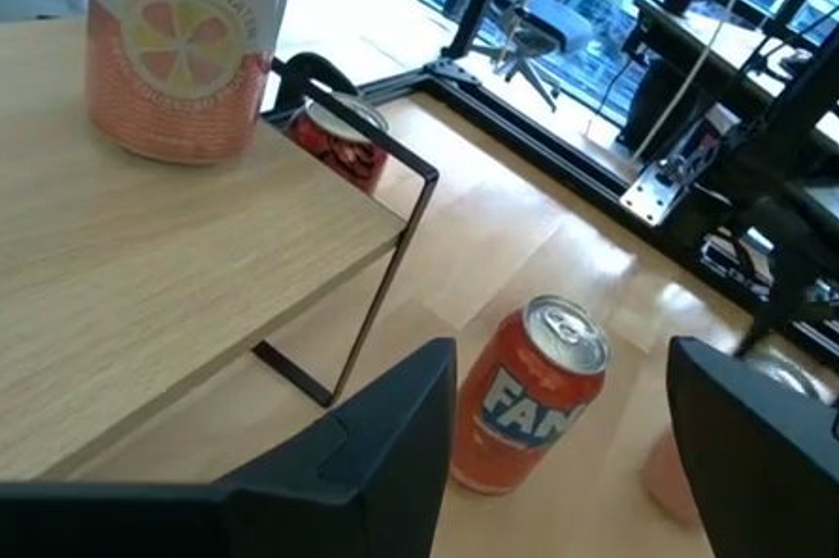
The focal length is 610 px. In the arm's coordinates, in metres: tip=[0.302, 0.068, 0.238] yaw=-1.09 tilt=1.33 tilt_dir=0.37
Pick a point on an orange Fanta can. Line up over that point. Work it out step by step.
Orange Fanta can: at (526, 389)
Going straight down, the gripper lands: below the picture
Error right in the picture ≈ 0.069 m
Error up in the picture ≈ 0.137 m
Picture right, in the arm's axes = (cos(yaw), sin(yaw)) = (cos(-1.09), sin(-1.09)) = (0.462, -0.887)
Picture up, in the arm's axes = (-sin(yaw), cos(yaw)) = (0.887, 0.462)
Move = error right * picture right + error up * picture up = 0.069 * (0.462, -0.887) + 0.137 * (0.887, 0.462) = (0.153, 0.002) m
New position = tip + move = (0.302, 0.068) + (0.153, 0.002) = (0.455, 0.070) m
Length of the move = sqrt(0.153^2 + 0.002^2) = 0.153 m
Lined up before moving (within 0.02 m)? 0.153 >= 0.02, so no
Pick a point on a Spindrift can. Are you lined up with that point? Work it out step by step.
Spindrift can: at (178, 23)
Going straight down, the gripper lands: below the picture
Error right in the picture ≈ -0.121 m
Error up in the picture ≈ 0.136 m
Picture right, in the arm's axes = (cos(yaw), sin(yaw)) = (cos(-1.09), sin(-1.09)) = (0.462, -0.887)
Picture up, in the arm's axes = (-sin(yaw), cos(yaw)) = (0.887, 0.462)
Move = error right * picture right + error up * picture up = -0.121 * (0.462, -0.887) + 0.136 * (0.887, 0.462) = (0.065, 0.170) m
New position = tip + move = (0.302, 0.068) + (0.065, 0.170) = (0.367, 0.238) m
Length of the move = sqrt(0.065^2 + 0.170^2) = 0.182 m
Lined up (within 0.02 m)? 0.182 >= 0.02, so no
